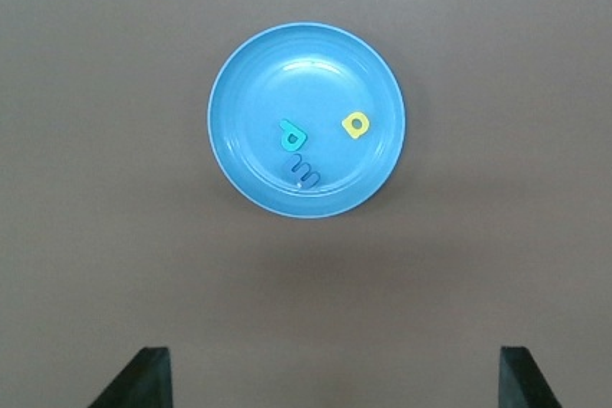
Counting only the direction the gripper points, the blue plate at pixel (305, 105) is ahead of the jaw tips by 41.4 centimeters.
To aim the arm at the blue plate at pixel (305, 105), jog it 5.9 centimeters to the left and 7.0 centimeters up.
